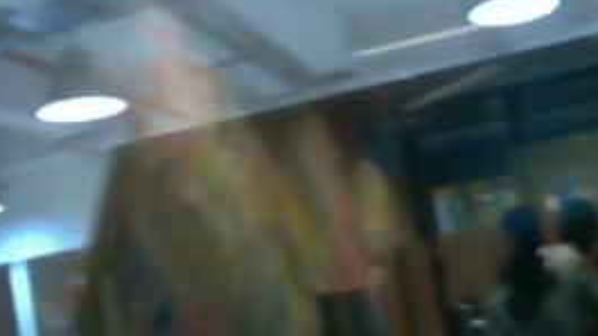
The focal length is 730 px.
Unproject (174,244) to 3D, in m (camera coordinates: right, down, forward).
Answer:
(-0.203, 0.131, 1.285)

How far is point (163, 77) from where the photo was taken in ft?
5.08

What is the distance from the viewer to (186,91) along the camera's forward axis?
1528 millimetres

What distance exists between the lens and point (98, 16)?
1642 mm

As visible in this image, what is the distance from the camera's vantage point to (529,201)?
1.17m

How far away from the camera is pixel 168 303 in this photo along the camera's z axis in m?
1.25

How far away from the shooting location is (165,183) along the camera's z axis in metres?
1.32

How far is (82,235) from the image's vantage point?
52.51 inches

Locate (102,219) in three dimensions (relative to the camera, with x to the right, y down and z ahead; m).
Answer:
(-0.331, 0.092, 1.333)

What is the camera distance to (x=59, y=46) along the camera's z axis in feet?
5.36

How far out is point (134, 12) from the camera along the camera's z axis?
163.5cm
